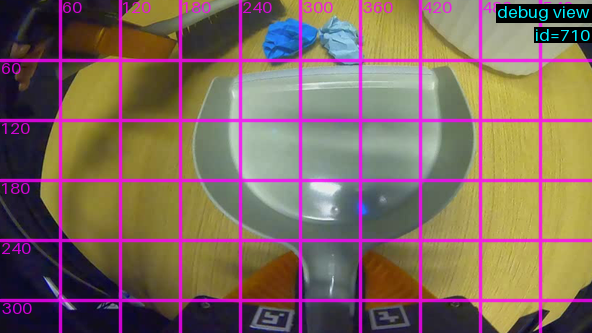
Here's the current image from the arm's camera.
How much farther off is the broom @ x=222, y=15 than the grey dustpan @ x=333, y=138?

7.0 centimeters

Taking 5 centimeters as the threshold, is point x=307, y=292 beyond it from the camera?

yep

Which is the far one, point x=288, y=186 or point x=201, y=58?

point x=201, y=58

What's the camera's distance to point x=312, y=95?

16.7 centimeters

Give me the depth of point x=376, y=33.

18.8 centimeters

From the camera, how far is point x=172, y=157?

20.2 centimeters

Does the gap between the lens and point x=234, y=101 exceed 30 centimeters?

nope

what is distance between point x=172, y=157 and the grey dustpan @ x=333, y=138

15.4 centimeters

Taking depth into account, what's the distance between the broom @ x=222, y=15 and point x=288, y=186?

26.7 centimeters

